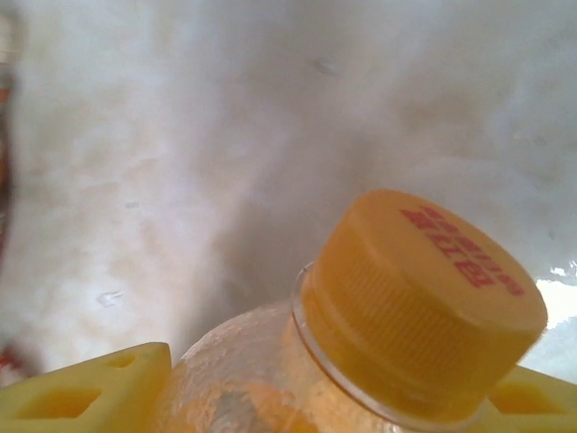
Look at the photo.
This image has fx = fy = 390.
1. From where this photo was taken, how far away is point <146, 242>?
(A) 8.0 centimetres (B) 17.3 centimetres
(B) 17.3 centimetres
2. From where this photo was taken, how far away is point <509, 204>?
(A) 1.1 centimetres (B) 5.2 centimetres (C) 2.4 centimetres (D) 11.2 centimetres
(D) 11.2 centimetres
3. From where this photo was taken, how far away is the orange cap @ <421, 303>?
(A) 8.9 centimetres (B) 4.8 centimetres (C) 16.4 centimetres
(B) 4.8 centimetres
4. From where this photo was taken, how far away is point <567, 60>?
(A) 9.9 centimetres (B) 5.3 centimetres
(A) 9.9 centimetres
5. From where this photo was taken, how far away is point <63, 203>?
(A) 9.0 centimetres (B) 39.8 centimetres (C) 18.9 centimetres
(C) 18.9 centimetres
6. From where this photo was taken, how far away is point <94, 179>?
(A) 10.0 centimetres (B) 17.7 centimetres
(B) 17.7 centimetres
